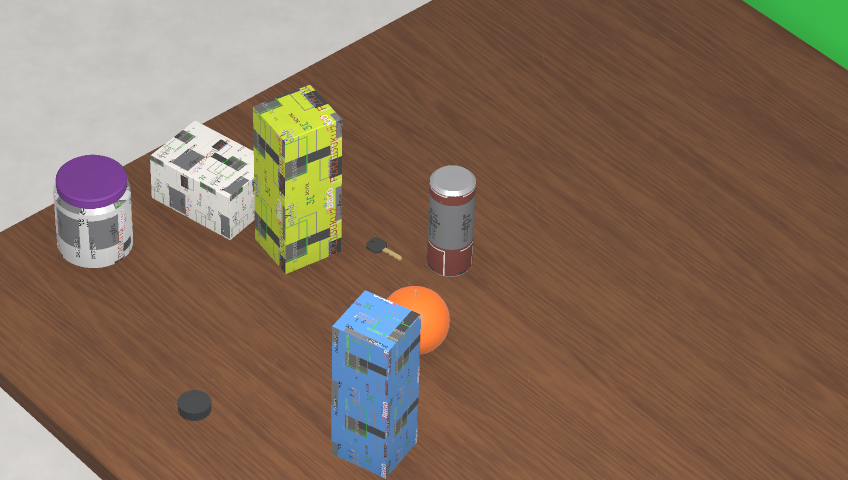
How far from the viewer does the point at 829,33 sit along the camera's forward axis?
13.298 feet

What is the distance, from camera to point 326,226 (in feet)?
12.288

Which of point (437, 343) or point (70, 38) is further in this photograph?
point (70, 38)

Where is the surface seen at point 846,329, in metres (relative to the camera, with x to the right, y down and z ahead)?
(0.487, 0.103, 3.711)

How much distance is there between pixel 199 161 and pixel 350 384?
0.461 metres

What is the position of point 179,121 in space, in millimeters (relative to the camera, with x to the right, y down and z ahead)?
(-407, -197, 5353)

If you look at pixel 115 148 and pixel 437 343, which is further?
pixel 115 148

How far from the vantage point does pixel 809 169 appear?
12.848 feet

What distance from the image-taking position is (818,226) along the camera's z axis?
3.840 metres

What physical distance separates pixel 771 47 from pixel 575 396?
684 mm

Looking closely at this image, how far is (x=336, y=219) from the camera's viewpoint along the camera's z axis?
3748 millimetres

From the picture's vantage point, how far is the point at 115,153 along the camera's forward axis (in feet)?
17.354

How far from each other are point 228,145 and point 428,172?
25.1 cm

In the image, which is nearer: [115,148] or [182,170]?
[182,170]

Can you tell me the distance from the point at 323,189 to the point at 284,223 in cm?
6.0

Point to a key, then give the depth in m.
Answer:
[380, 246], 3.792 m

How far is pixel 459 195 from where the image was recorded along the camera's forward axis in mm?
3670

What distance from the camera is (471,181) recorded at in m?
3.683
